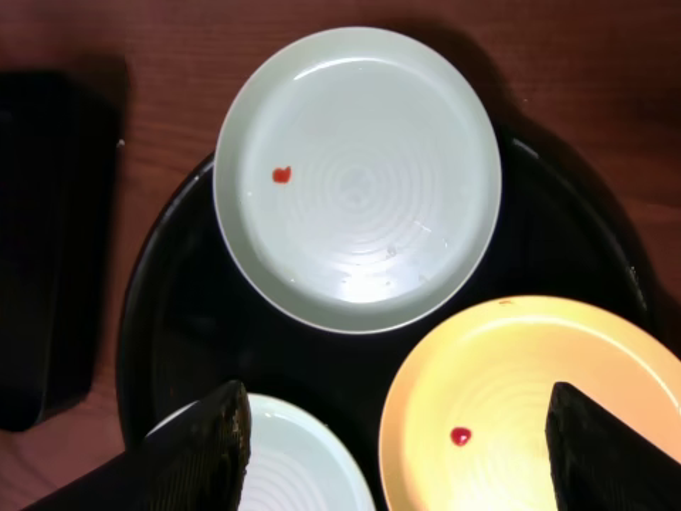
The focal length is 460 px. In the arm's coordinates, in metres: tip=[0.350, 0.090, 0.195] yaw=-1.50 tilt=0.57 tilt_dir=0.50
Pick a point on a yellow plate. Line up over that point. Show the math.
Yellow plate: at (497, 383)
Going straight down, the gripper lands at: (473, 337)
Offset right in the image: about 0.013 m
Offset up in the image: about -0.028 m
Image right, in the arm's axes = (cos(yaw), sin(yaw)) = (cos(-1.50), sin(-1.50)) = (0.071, -0.997)
Image up, in the arm's axes = (-sin(yaw), cos(yaw)) = (0.997, 0.071)
Move = offset right * image right + offset up * image up = 0.013 * (0.071, -0.997) + (-0.028) * (0.997, 0.071) = (-0.027, -0.015) m
Target = tip + move = (0.350, 0.090) + (-0.027, -0.015) = (0.323, 0.075) m
Length of the move = sqrt((-0.027)^2 + (-0.015)^2) = 0.031 m
Lined up to begin with (within 0.02 m)? 0.031 >= 0.02, so no
